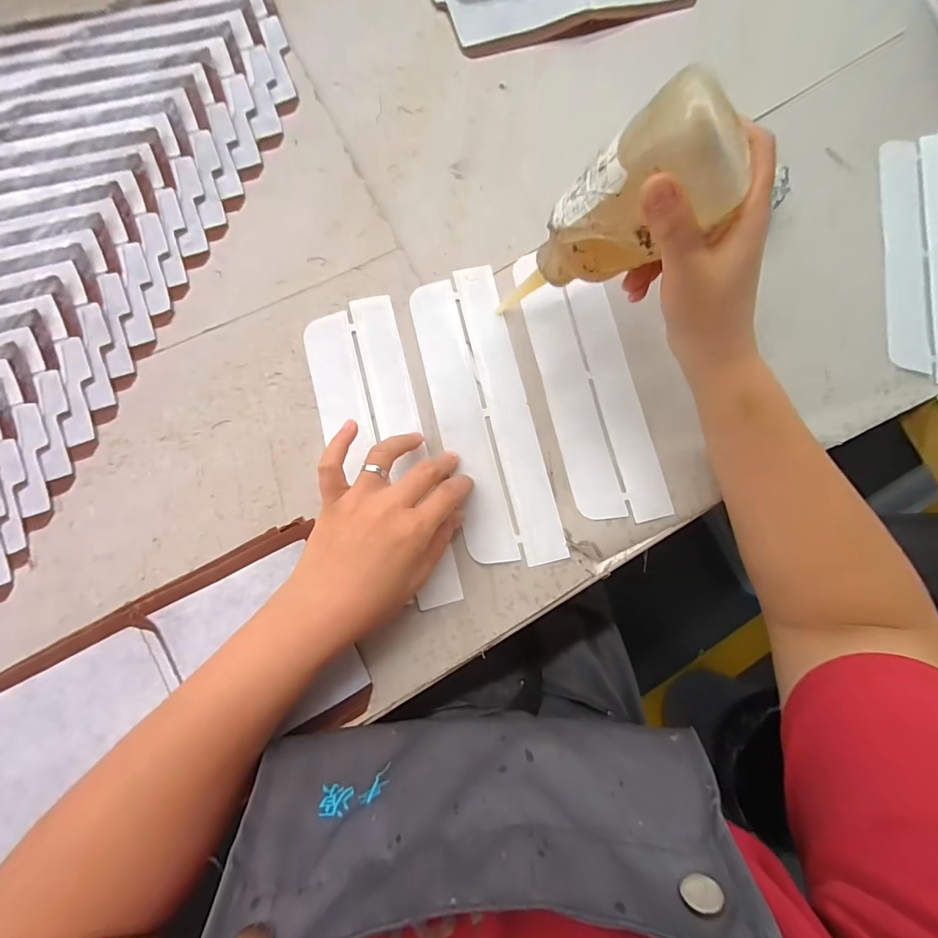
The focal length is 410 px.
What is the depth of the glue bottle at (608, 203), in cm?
24.1
